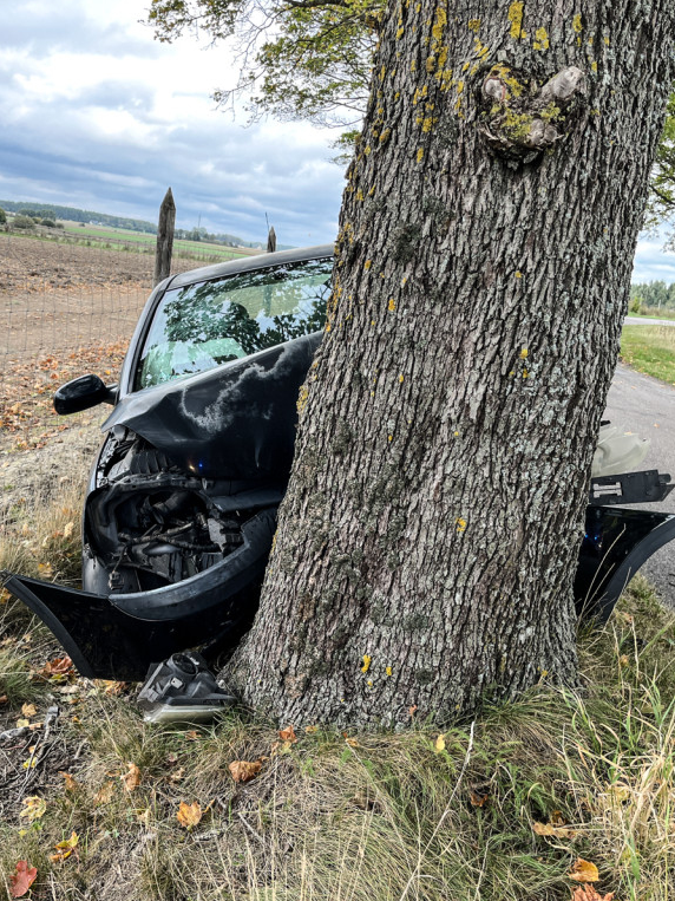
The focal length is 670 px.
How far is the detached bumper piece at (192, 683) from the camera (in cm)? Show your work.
Edges: (136, 700), (235, 700)
Actual span ≈ 36.7 cm
Apparent span = 235 − 136 = 99 px
Depth = focal length × actual span / apparent span = 670 × 36.7 / 99 = 248.4 cm
